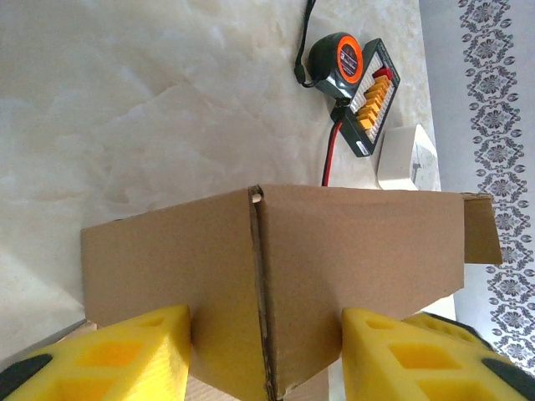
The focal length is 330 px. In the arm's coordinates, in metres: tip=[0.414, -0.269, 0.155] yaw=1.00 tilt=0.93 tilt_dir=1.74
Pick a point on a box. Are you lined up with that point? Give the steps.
Box: at (266, 262)
Going straight down, the gripper lands at: (264, 323)
Error right in the picture ≈ -0.014 m
Error up in the picture ≈ 0.018 m
Picture right, in the arm's axes = (cos(yaw), sin(yaw)) = (cos(1.00), sin(1.00)) = (0.540, 0.841)
Picture up, in the arm's axes = (-sin(yaw), cos(yaw)) = (-0.841, 0.540)
Move = error right · picture right + error up · picture up = -0.014 · (0.540, 0.841) + 0.018 · (-0.841, 0.540) = (-0.023, -0.002) m
New position = tip + move = (0.414, -0.269) + (-0.023, -0.002) = (0.391, -0.271) m
Distance to move = √((-0.023)² + (-0.002)²) = 0.023 m
Lined up (within 0.02 m)? 0.023 ≥ 0.02, so no
